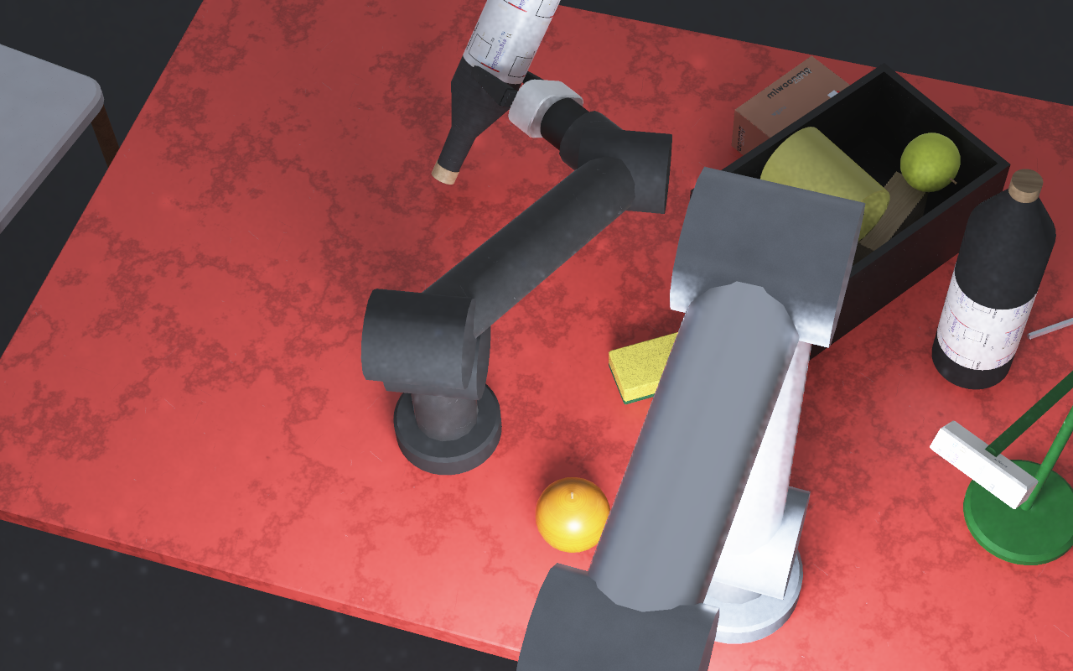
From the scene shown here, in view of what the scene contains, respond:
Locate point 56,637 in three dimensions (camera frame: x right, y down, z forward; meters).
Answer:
(-0.736, 0.462, 2.639)

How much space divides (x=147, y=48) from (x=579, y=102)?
1.603 m

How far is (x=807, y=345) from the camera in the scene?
4.322 ft

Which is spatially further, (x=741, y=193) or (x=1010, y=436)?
(x=1010, y=436)

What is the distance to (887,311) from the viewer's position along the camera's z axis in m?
1.969

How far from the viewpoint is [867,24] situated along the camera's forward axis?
129.71 inches

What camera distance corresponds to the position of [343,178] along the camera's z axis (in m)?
2.106

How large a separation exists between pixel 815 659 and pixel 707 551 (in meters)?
0.610

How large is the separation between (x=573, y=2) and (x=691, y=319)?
223.1 cm

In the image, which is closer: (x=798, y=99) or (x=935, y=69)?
(x=798, y=99)

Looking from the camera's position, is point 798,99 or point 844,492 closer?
point 844,492

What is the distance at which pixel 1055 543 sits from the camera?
1778mm

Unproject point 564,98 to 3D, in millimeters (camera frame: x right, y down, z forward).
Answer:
(32, -266, 1934)

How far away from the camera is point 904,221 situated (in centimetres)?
195.7

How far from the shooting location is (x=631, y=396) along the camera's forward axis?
1.899 metres

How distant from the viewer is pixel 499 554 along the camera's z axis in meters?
1.813

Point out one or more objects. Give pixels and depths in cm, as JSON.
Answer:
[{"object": "bottle", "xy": [502, 57], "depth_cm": 196.1}]

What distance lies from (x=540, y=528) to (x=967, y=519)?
44.8cm
